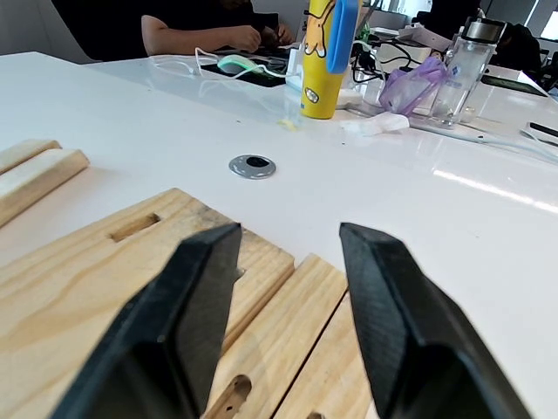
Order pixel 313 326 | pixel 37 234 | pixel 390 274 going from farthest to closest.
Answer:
pixel 37 234 → pixel 313 326 → pixel 390 274

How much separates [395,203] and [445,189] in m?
0.093

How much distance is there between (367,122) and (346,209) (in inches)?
11.38

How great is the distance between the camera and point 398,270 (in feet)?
0.215

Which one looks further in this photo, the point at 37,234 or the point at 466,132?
the point at 466,132

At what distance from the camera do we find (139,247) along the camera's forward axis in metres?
0.181

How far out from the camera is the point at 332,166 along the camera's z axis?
358mm

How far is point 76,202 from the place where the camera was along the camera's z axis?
24.1 cm

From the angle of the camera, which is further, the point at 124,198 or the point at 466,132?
the point at 466,132

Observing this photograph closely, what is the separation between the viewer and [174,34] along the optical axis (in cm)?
81.0

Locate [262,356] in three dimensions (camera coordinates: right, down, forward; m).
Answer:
(-0.010, 0.070, 0.139)

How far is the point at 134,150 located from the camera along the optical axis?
326 mm

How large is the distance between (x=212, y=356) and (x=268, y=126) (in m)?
0.423

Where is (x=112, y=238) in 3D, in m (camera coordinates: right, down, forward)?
(-0.119, 0.011, 0.186)

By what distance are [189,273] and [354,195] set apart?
269 mm

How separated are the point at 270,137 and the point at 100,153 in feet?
0.736

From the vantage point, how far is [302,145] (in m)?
0.402

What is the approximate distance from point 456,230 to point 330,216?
0.132 metres

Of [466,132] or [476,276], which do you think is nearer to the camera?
[476,276]

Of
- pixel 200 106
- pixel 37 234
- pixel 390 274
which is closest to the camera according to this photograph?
pixel 390 274

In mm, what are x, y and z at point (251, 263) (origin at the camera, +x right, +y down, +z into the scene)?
(-21, 28, 183)

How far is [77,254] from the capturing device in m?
0.170

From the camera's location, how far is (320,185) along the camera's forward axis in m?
0.315
